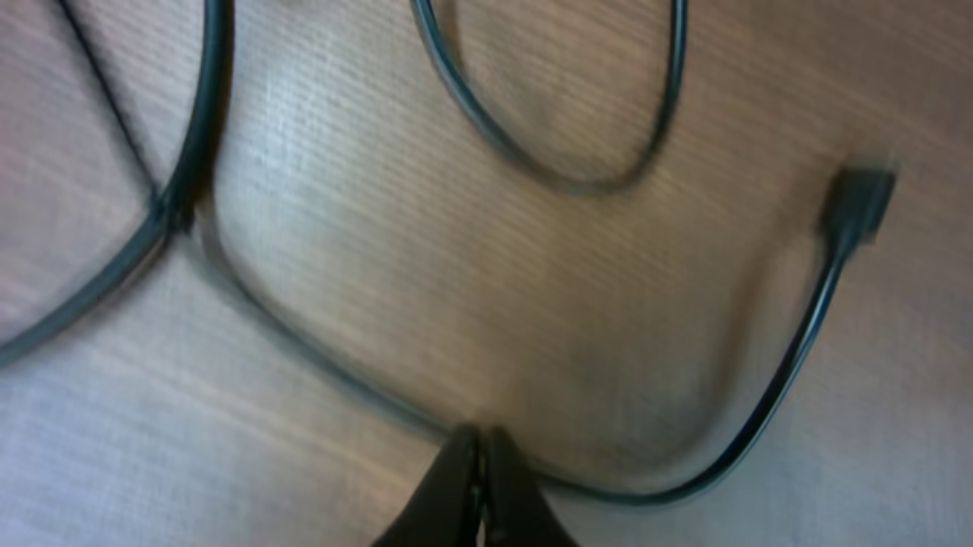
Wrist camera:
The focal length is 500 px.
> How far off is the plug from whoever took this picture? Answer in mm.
112
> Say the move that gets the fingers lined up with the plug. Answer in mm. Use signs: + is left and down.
-87, -41
